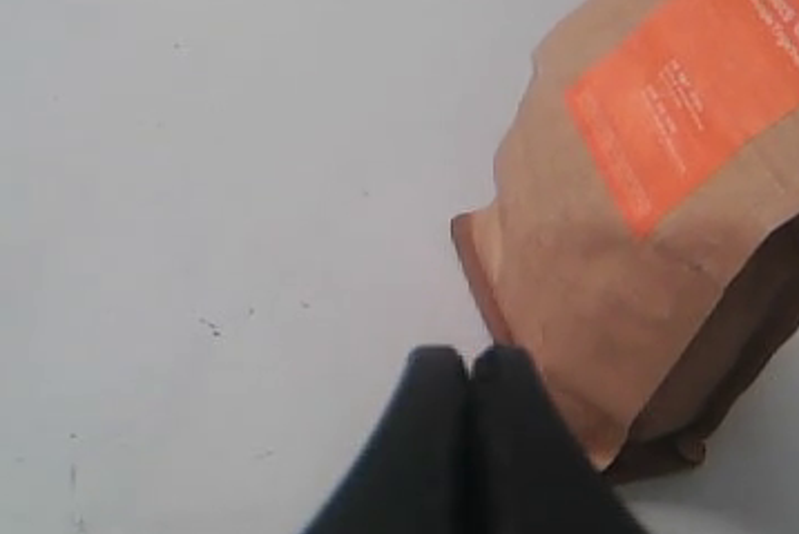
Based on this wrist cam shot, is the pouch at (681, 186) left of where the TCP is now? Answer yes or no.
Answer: No.
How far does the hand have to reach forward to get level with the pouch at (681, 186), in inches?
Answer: 8.0 in.
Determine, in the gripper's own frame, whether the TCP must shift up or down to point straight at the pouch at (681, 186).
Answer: Down.
